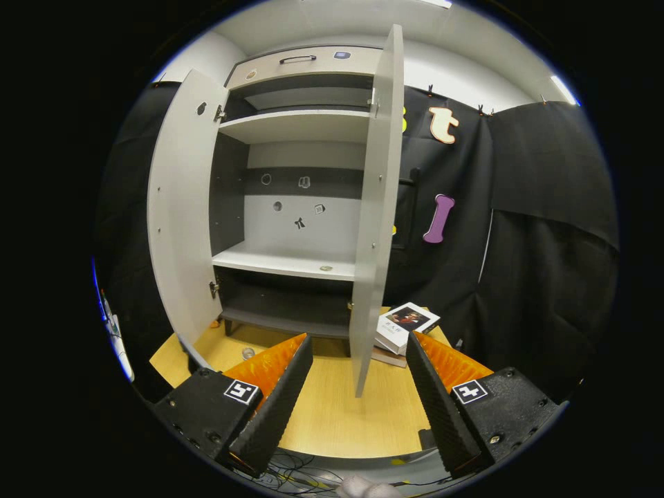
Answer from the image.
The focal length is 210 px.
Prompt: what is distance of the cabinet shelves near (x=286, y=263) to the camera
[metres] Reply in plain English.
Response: Relative to the camera, the cabinet shelves near (x=286, y=263) sits at a depth of 0.569 meters.

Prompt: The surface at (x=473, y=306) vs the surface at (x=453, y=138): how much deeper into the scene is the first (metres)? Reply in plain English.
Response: From the camera, the surface at (x=473, y=306) is more distant than the surface at (x=453, y=138) by 0.189 meters.

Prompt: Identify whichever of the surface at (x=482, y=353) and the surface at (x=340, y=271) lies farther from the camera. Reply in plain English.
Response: Of the surface at (x=482, y=353) and the surface at (x=340, y=271), the one farther from the camera is the surface at (x=482, y=353).

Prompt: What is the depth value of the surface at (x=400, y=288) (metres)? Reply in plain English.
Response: The surface at (x=400, y=288) is at a depth of 1.071 meters.

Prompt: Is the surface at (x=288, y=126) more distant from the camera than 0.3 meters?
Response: Yep

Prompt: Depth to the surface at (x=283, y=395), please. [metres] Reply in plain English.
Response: The estimated depth of the surface at (x=283, y=395) from the camera is 0.076 meters.

